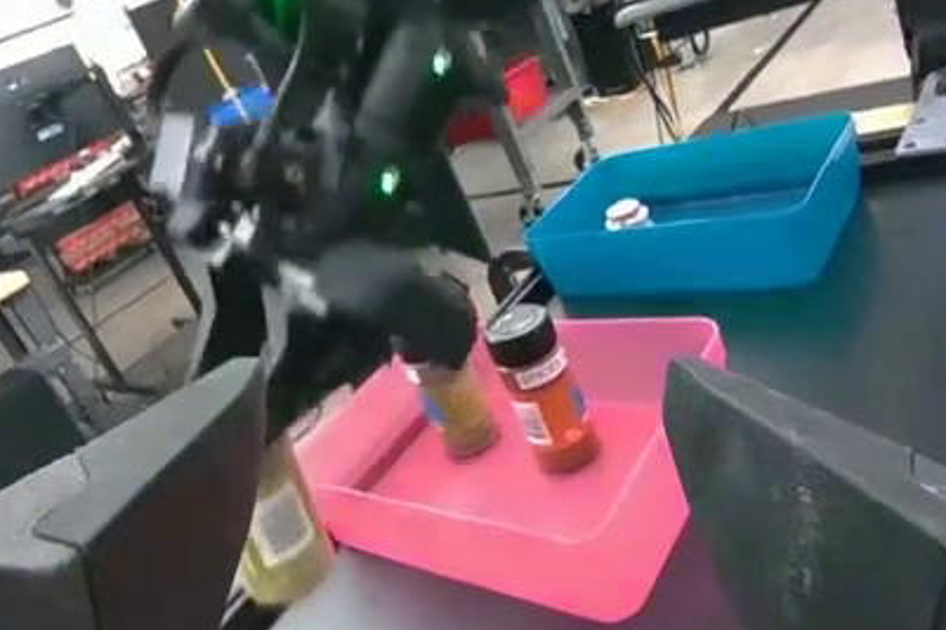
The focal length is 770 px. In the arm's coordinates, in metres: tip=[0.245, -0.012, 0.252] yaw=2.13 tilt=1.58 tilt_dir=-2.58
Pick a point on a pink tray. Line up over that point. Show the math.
Pink tray: at (557, 541)
Going straight down, the gripper lands: below the picture
Offset right in the picture ≈ -0.010 m
Offset up in the picture ≈ 0.201 m
Picture right, in the arm's axes = (cos(yaw), sin(yaw)) = (cos(2.13), sin(2.13)) = (-0.531, 0.848)
Picture up, in the arm's axes = (-sin(yaw), cos(yaw)) = (-0.848, -0.531)
Move = offset right × picture right + offset up × picture up = -0.010 × (-0.531, 0.848) + 0.201 × (-0.848, -0.531) = (-0.165, -0.115) m
Goal = tip + move = (0.245, -0.012) + (-0.165, -0.115) = (0.080, -0.127) m
Distance to move = √((-0.165)² + (-0.115)²) = 0.201 m
Already lined up (within 0.02 m)? 0.201 ≥ 0.02, so no
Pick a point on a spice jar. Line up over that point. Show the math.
Spice jar: at (524, 345)
Going straight down, the gripper lands: below the picture
Offset right in the picture ≈ 0.005 m
Offset up in the picture ≈ 0.327 m
Picture right, in the arm's axes = (cos(yaw), sin(yaw)) = (cos(2.13), sin(2.13)) = (-0.531, 0.848)
Picture up, in the arm's axes = (-sin(yaw), cos(yaw)) = (-0.848, -0.531)
Move = offset right × picture right + offset up × picture up = 0.005 × (-0.531, 0.848) + 0.327 × (-0.848, -0.531) = (-0.280, -0.169) m
Goal = tip + move = (0.245, -0.012) + (-0.280, -0.169) = (-0.035, -0.181) m
Distance to move = √((-0.280)² + (-0.169)²) = 0.327 m
Already lined up (within 0.02 m)? 0.327 ≥ 0.02, so no
